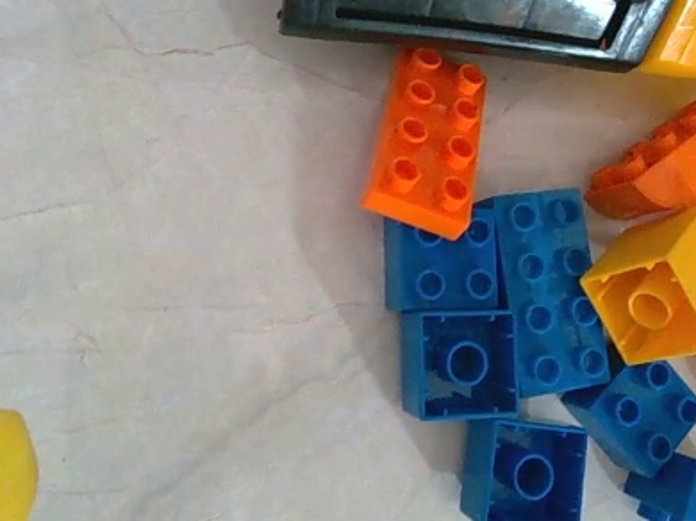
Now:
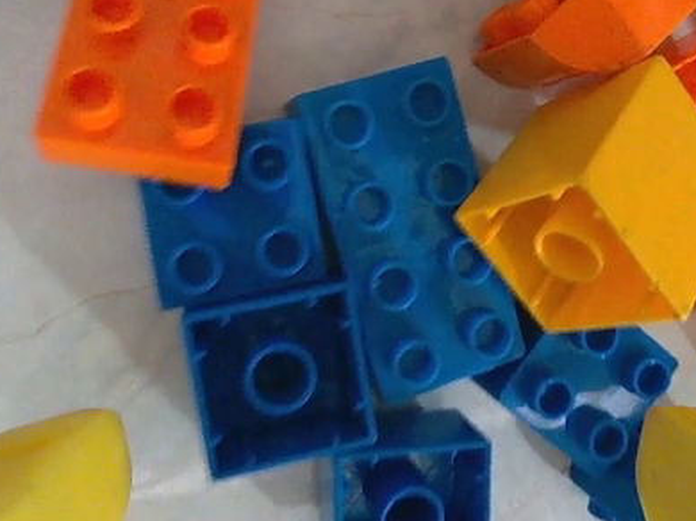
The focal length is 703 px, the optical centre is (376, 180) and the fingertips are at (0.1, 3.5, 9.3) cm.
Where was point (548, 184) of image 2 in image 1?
[644, 260]
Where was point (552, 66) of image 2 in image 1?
[636, 205]
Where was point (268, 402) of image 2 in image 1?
[457, 378]
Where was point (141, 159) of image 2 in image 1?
[421, 212]
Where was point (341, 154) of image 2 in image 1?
[517, 233]
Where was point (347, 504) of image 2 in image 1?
[496, 454]
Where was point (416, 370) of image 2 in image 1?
[547, 374]
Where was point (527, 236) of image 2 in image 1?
[624, 296]
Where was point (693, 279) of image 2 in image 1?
out of view
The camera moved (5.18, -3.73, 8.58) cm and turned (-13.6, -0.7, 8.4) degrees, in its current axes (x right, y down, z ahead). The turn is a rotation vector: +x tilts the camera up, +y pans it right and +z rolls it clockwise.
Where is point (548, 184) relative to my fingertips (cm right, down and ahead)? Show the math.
In image 1: (644, 260)
Lens distortion: small
With the camera's turn undone = (644, 260) rotated by (13.6, 0.7, -8.4) degrees = (653, 52)
Disparity in y = 52 − 184 = -132 px
Pixels from centre = 52 − 180 = -128 px
Depth = (focal length × move down − pixels from centre × move ahead) / disparity = (703 × (-3.73) − (-128) × 8.58) / (-132) = (-2622.19 − (-1098.24)) / (-132) = -1523.95 / (-132) = 11.5 cm
Right of the camera = (x − centre x) × depth / focal length = (548 − 376) × 11.5 / 703 = 2.8 cm
Down from the camera = (y − centre y) × depth / focal length = (184 − 180) × 11.5 / 703 = 0.1 cm
Offset = (right, down, depth) − fingertips = (2.8, 0.1, 11.5) − (0.1, 3.5, 9.3) = (2.7, -3.4, 2.2) cm
Would the fingertips close on that exact spot? no
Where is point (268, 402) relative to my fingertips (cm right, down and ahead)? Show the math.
In image 1: (457, 378)
Lens distortion: small
With the camera's turn undone = (457, 378) rotated by (13.6, 0.7, -8.4) degrees = (478, 193)
Disparity in x = 478 − 268 = 210 px
Pixels from centre = 478 − 376 = 102 px
Depth = (focal length × move right − pixels from centre × move ahead) / disparity = (703 × 5.18 − 102 × 8.58) / 210 = (3641.54 − 875.16) / 210 = 2766.38 / 210 = 13.2 cm
Right of the camera = (x − centre x) × depth / focal length = (268 − 376) × 13.2 / 703 = -2.0 cm
Down from the camera = (y − centre y) × depth / focal length = (402 − 180) × 13.2 / 703 = 4.2 cm
Offset = (right, down, depth) − fingertips = (-2.0, 4.2, 13.2) − (0.1, 3.5, 9.3) = (-2.1, 0.7, 3.9) cm
Would the fingertips close on that exact spot? no
